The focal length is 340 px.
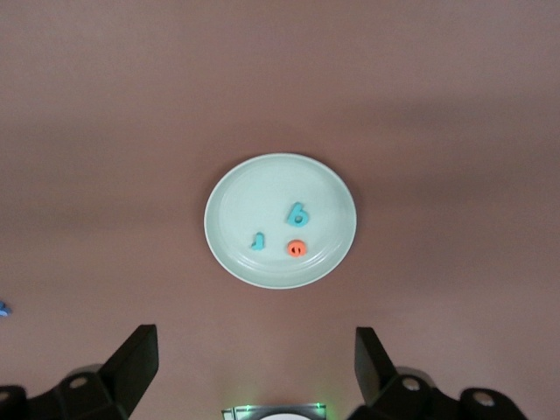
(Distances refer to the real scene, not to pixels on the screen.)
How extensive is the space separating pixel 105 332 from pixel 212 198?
0.315 m

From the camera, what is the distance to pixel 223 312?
20.92 inches

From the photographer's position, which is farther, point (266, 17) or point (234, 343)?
point (234, 343)

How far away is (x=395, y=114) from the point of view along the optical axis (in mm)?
404

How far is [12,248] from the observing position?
475mm

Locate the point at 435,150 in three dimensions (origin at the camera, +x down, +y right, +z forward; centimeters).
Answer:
(-7.7, 19.3, 42.4)

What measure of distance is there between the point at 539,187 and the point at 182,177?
0.472 meters

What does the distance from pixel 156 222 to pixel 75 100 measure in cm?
17.5

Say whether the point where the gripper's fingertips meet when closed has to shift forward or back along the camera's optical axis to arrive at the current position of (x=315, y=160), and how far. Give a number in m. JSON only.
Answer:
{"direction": "forward", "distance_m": 0.242}

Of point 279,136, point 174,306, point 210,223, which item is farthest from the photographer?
point 174,306

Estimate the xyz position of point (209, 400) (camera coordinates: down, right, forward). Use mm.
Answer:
(349, -134, 621)

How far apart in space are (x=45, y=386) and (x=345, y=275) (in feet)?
1.858

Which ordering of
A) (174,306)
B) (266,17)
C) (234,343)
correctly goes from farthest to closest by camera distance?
(234,343)
(174,306)
(266,17)

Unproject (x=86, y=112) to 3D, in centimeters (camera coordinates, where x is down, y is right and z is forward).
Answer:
(-11.7, -23.2, 39.7)

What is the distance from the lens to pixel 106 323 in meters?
0.538

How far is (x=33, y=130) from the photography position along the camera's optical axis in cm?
40.5

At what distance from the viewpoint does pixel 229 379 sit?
598 mm

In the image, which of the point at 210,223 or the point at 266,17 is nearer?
the point at 266,17

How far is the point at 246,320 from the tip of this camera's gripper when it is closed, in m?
0.395

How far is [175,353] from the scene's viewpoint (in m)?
0.568

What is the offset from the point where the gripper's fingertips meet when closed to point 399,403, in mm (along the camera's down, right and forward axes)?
(-5, 44, -68)

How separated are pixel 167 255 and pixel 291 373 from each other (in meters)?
0.307

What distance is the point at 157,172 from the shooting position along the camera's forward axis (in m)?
0.431

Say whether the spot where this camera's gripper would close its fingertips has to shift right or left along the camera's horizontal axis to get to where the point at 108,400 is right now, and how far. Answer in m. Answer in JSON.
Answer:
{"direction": "left", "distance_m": 0.043}

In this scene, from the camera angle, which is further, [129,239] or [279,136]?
[129,239]

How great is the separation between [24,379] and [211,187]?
506 millimetres

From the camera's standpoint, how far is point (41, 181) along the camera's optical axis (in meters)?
0.433
